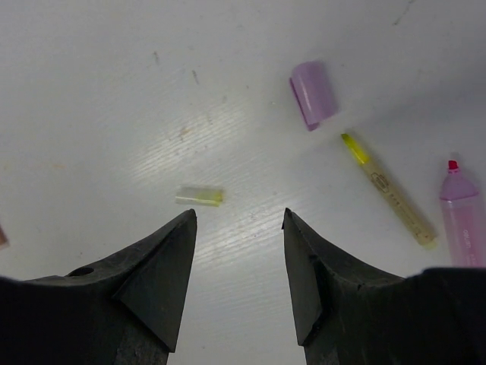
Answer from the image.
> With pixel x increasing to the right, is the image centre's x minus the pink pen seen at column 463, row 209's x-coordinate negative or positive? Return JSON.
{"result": "negative"}
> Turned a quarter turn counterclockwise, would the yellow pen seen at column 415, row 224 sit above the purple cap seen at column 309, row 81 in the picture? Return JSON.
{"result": "yes"}
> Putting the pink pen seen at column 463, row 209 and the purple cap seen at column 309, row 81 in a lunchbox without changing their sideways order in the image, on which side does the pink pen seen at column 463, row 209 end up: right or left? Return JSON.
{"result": "right"}
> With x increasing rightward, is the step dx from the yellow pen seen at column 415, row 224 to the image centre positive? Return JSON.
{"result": "no"}
